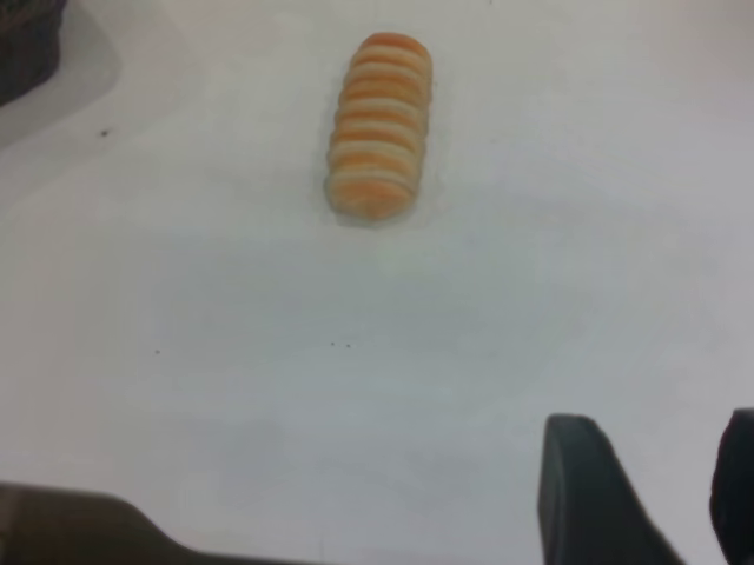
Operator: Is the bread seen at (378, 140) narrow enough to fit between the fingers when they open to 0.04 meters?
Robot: No.
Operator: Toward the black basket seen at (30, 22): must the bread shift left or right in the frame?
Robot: Left.
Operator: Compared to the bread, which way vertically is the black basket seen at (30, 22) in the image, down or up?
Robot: Up.
